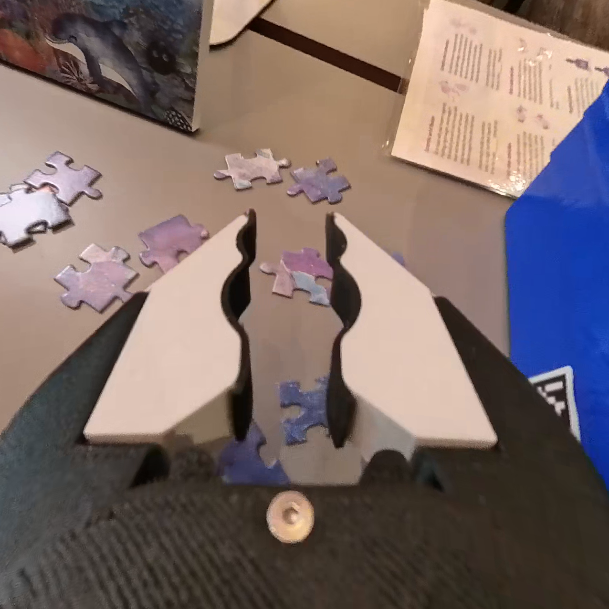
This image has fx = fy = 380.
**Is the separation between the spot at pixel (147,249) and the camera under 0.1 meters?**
no

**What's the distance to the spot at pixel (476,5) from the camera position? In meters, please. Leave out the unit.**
0.345

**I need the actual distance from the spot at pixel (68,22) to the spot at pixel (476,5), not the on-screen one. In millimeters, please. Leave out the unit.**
365

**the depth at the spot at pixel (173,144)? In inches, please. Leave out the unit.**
9.1

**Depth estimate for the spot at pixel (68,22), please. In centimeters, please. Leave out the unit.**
20.3

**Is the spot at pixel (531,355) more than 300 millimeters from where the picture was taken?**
no

